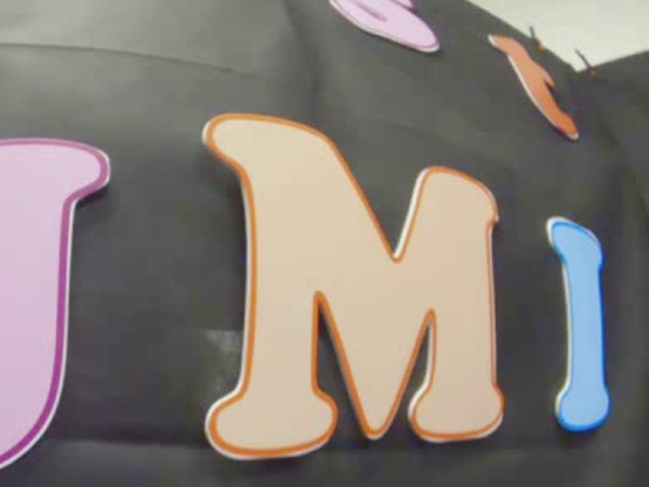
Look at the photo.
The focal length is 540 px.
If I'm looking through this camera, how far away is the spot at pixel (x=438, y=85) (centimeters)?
It's roughly 64.6 centimeters from the lens.

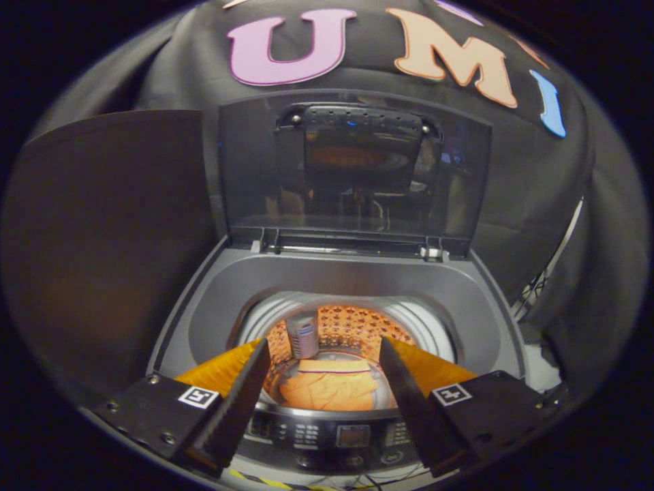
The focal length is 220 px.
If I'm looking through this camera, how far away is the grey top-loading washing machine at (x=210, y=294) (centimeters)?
It's roughly 23.6 centimeters from the lens.

